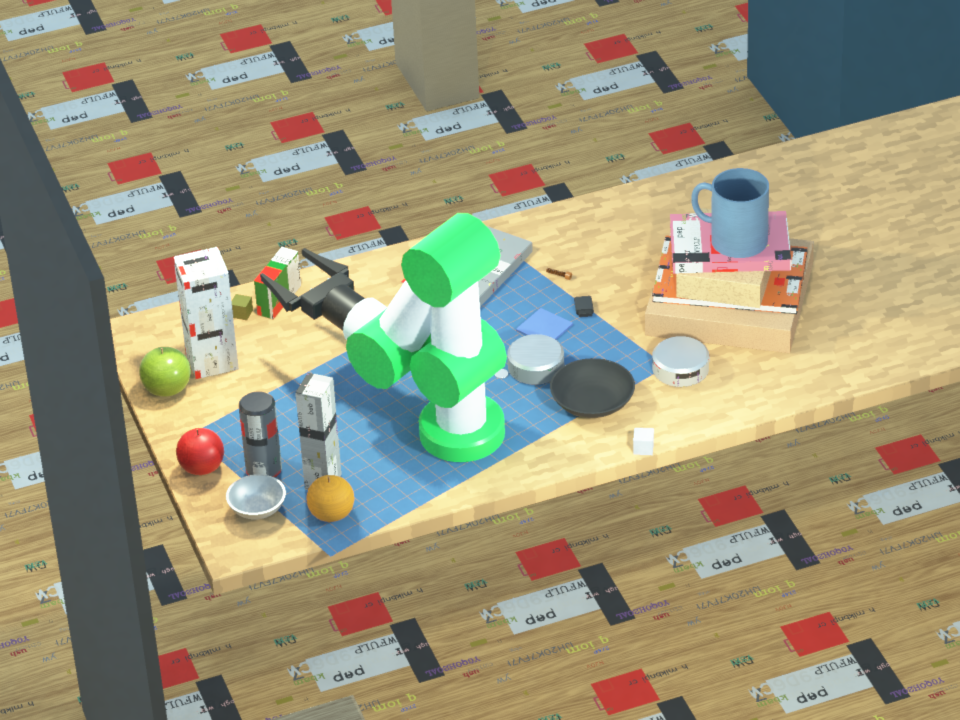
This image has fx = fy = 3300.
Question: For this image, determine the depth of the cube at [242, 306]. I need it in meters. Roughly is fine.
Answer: 5.1 metres.

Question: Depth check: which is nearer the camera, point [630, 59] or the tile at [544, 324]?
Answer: The tile at [544, 324].

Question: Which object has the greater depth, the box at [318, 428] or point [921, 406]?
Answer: Point [921, 406].

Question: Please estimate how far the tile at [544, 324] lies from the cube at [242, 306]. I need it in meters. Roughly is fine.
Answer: 0.5 metres.

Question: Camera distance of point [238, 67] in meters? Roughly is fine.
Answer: 7.0 metres.

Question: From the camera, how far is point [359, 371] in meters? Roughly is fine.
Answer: 4.8 metres.

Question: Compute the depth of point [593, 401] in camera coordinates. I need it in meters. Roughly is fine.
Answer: 4.9 metres.

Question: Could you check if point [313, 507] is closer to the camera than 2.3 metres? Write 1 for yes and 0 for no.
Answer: 0

